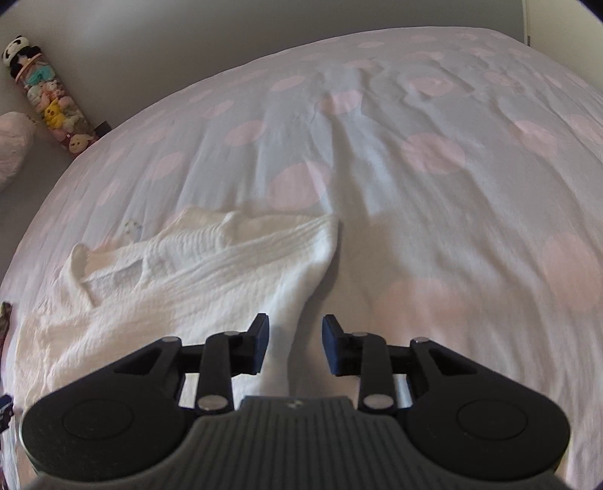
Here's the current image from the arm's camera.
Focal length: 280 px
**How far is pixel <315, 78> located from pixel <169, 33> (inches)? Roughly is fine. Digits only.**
52

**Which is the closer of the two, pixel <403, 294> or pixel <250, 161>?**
pixel <403, 294>

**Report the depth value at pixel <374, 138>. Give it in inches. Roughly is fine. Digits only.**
11

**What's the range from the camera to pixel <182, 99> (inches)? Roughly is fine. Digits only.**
26

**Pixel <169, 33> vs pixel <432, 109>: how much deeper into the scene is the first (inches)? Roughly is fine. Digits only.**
31

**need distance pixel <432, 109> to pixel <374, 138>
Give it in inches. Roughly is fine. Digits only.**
4

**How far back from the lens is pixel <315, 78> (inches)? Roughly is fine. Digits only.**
18

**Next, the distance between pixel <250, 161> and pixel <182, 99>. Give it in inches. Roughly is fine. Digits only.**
20

